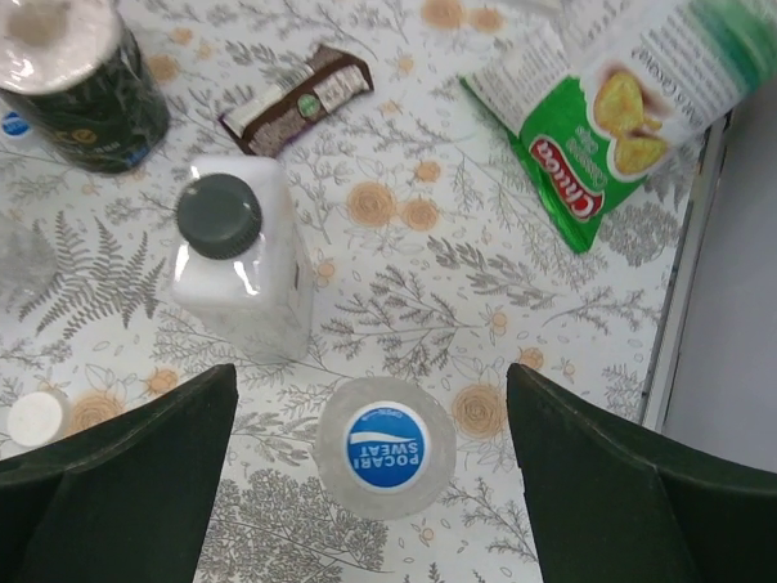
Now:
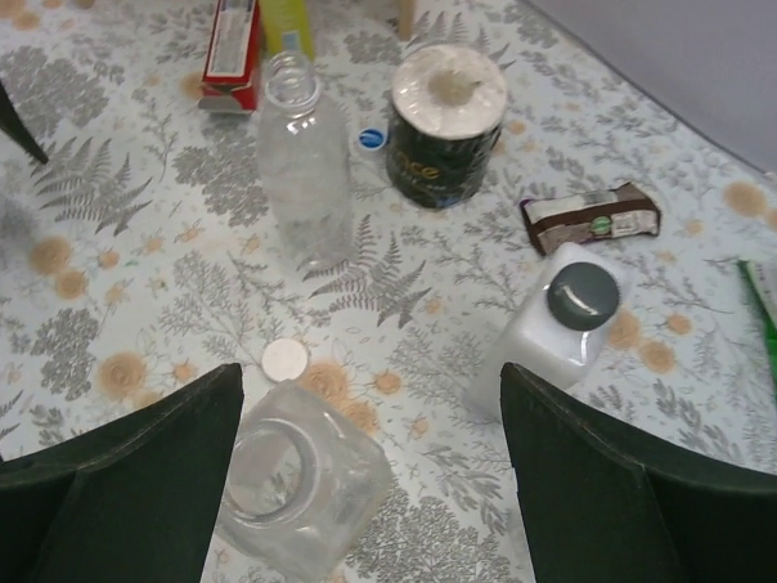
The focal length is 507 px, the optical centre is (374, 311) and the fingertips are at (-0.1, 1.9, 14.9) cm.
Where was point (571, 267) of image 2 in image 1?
[189, 191]
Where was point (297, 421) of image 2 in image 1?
out of view
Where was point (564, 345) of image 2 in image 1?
[225, 282]
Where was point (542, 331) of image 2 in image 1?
[194, 277]
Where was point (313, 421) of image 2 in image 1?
out of view
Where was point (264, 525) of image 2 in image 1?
out of view
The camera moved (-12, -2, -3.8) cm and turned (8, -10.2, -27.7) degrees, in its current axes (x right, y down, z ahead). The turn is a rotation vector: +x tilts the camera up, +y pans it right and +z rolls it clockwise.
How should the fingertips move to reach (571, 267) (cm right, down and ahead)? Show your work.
Same point in image 1: (189, 191)
Lens distortion: small
Corrected for the turn = (189, 191) rotated by (-8, 10.2, 27.7) degrees = (341, 218)
Disparity in x = 341 - 571 = -230 px
Pixels from centre = 341 - 374 = -33 px
Depth = (focal length × move right - pixels from centre × move ahead) / disparity = (507 × (-12) - (-33) × (-3.8)) / (-230) = (-6084 - 125.4) / (-230) = -6209.4 / (-230) = 27.0 cm
Right of the camera = (x - centre x) × depth / focal length = (571 - 374) × 27.0 / 507 = 10.5 cm
Down from the camera = (y - centre y) × depth / focal length = (267 - 311) × 27.0 / 507 = -2.3 cm
From the fingertips = (right, down, depth) - fingertips = (10.5, -2.3, 27.0) - (-0.1, 1.9, 14.9) = (10.6, -4.2, 12.1) cm
Between the fingers? no
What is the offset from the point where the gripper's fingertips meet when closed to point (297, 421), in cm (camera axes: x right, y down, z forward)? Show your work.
Same point in image 1: out of view, so can't triangulate
Estimated depth ≈ 21.4 cm
Right of the camera = (x - centre x) × depth / focal length = (297 - 374) × 21.4 / 507 = -3.3 cm
Down from the camera = (y - centre y) × depth / focal length = (421 - 311) × 21.4 / 507 = 4.6 cm
From the fingertips = (right, down, depth) - fingertips = (-3.3, 4.6, 21.4) - (-0.1, 1.9, 14.9) = (-3.2, 2.7, 6.5) cm
Between the fingers? no
